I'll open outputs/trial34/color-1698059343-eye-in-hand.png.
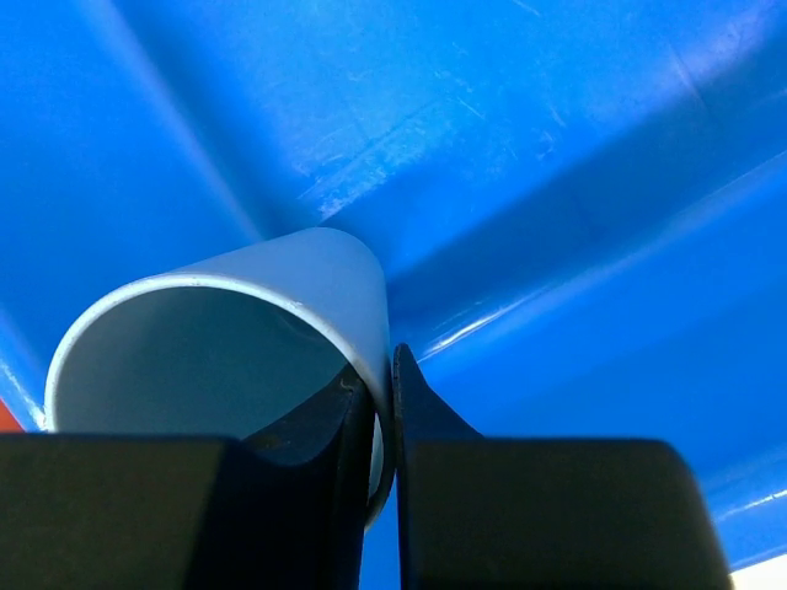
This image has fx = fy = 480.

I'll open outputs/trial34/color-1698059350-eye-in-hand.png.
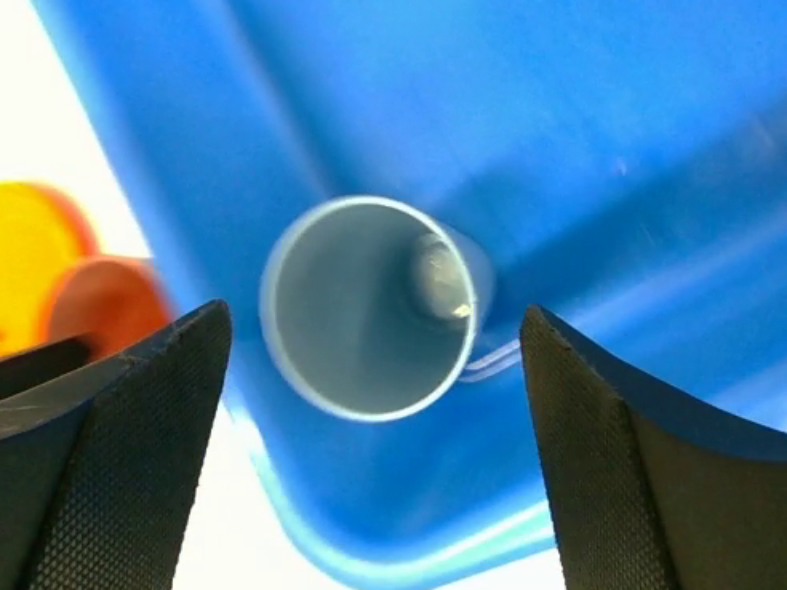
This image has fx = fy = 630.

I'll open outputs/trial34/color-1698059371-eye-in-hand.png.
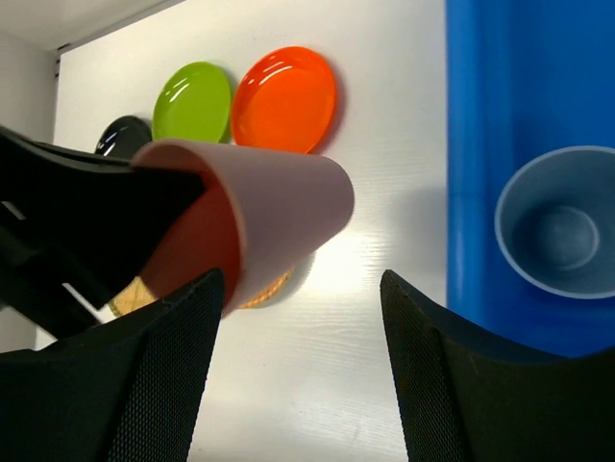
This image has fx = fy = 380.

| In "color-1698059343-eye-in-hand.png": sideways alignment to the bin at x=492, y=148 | Right 4.8 centimetres |
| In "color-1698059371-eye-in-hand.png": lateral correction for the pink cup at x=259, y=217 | Left |
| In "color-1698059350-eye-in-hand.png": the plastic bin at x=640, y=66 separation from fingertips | 25.3 centimetres |
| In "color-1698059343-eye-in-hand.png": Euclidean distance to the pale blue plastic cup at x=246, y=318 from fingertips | 7.6 centimetres |
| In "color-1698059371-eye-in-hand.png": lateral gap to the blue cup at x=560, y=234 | Right 21.3 centimetres |
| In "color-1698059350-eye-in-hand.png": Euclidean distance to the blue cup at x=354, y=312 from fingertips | 15.7 centimetres |
